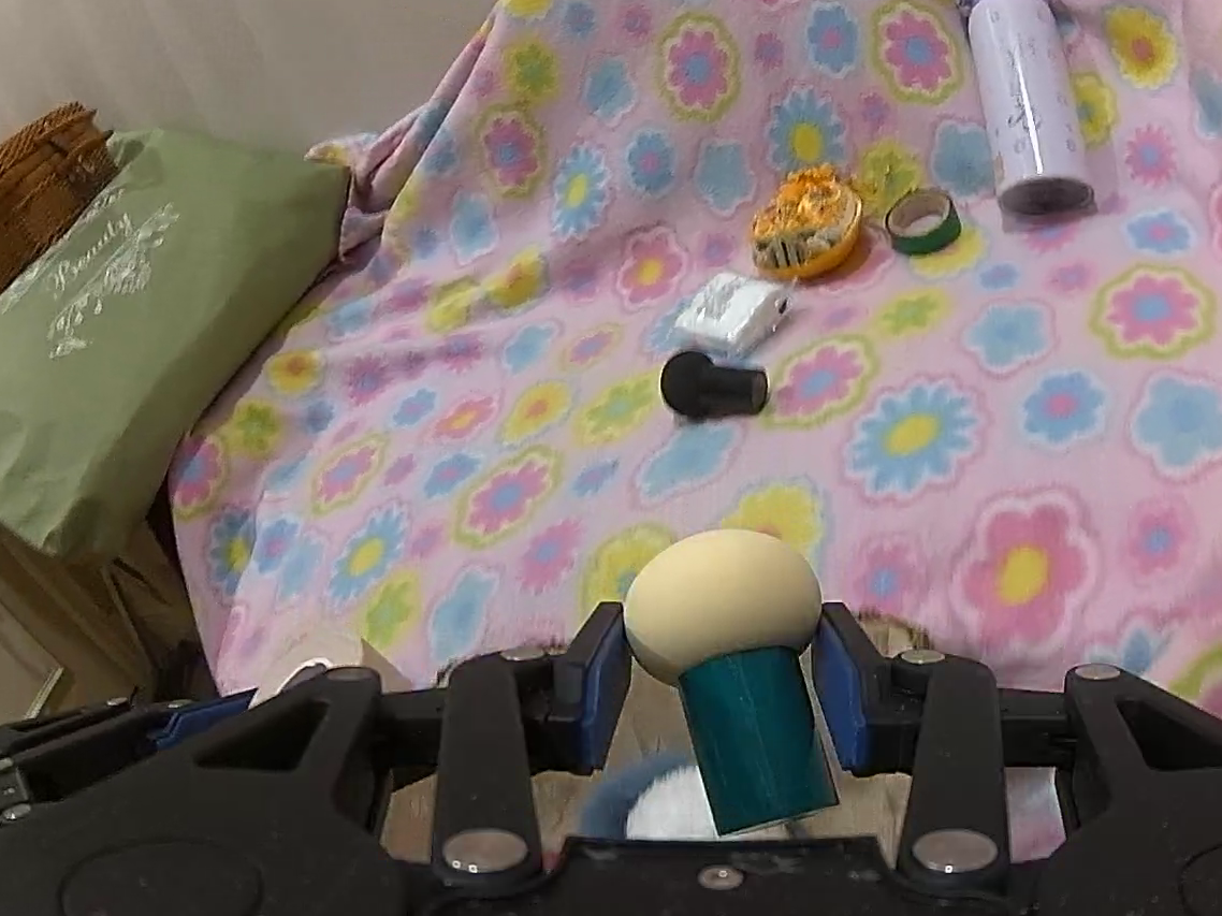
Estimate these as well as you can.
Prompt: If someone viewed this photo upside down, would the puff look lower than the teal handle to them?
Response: Yes.

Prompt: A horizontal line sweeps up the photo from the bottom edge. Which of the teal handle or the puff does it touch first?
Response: The teal handle.

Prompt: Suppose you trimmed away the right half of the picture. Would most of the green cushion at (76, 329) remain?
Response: Yes.

